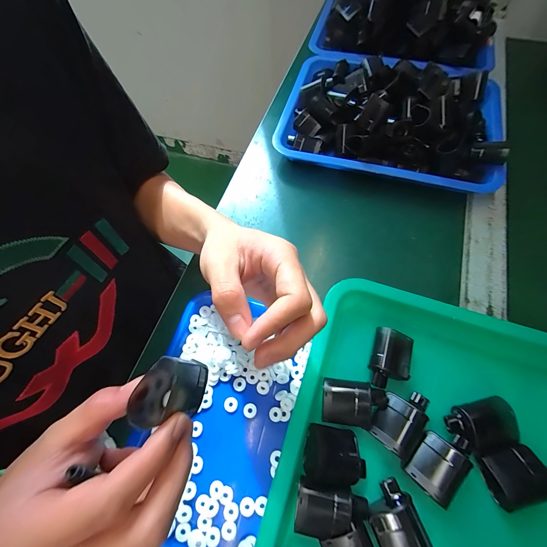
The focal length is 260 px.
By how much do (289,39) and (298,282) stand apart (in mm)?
969

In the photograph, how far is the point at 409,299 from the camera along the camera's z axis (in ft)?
0.872

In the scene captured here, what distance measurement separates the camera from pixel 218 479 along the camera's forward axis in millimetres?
255

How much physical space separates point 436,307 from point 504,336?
0.067 m

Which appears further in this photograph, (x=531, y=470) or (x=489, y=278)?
(x=489, y=278)

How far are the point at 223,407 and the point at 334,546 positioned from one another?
0.470 ft

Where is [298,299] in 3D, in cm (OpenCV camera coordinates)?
(1.5, 1.6, 15.8)

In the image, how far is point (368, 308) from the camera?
0.904 feet

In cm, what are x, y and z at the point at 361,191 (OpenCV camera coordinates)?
(13.4, -12.5, 39.9)

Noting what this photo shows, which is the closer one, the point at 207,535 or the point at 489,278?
the point at 207,535

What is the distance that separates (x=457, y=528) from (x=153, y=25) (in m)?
1.574

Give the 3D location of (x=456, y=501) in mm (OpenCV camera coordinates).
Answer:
(156, 193, 224)

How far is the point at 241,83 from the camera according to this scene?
3.568 ft

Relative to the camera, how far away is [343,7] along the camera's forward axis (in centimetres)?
50.5

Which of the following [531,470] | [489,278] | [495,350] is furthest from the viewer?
[489,278]

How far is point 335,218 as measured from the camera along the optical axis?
0.392 metres

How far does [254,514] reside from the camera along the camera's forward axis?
24.4cm

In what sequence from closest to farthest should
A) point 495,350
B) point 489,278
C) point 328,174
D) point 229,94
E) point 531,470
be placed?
1. point 531,470
2. point 495,350
3. point 489,278
4. point 328,174
5. point 229,94

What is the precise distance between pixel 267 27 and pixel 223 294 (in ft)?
3.484

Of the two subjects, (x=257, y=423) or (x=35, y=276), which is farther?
(x=257, y=423)

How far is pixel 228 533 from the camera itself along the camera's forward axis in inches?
9.42

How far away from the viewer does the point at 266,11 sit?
2.655 feet

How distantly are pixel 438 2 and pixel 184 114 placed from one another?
1153 millimetres
